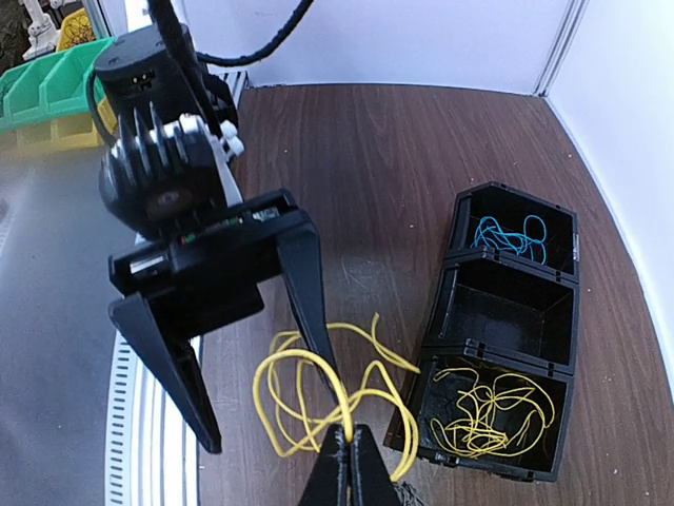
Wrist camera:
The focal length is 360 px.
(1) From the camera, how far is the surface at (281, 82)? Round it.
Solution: 73 cm.
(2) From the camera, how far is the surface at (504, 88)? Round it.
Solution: 76 cm.
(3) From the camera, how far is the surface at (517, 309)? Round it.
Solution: 45 cm.
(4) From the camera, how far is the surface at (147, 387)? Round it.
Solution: 38 cm.
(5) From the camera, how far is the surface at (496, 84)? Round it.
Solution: 76 cm.
